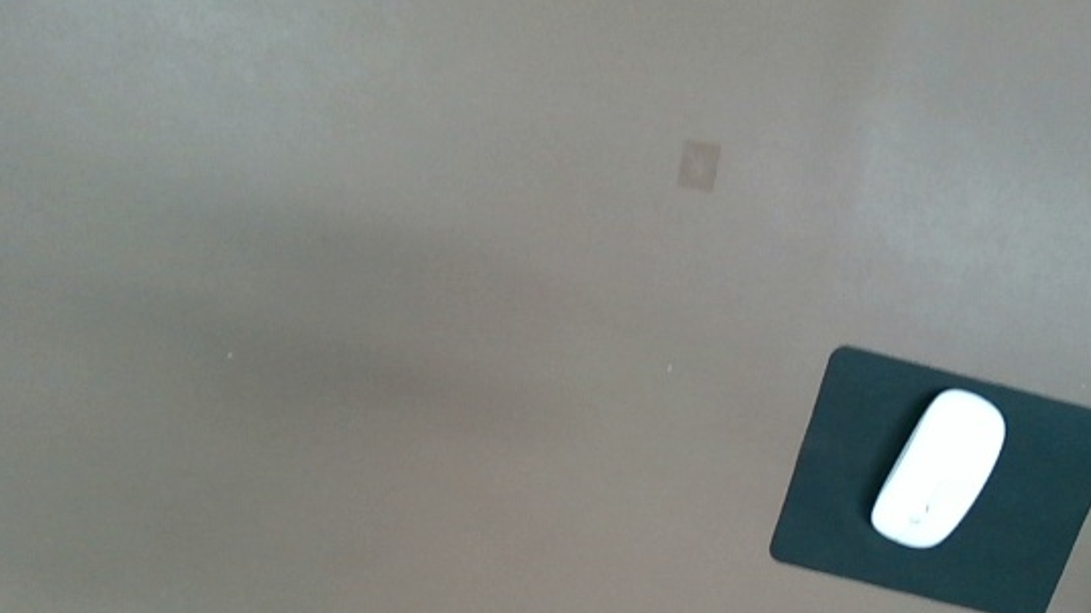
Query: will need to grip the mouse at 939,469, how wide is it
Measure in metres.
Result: Around 0.062 metres.
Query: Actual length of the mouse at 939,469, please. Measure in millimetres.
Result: Around 111 millimetres.
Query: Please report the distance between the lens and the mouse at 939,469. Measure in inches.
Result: Around 20.8 inches.
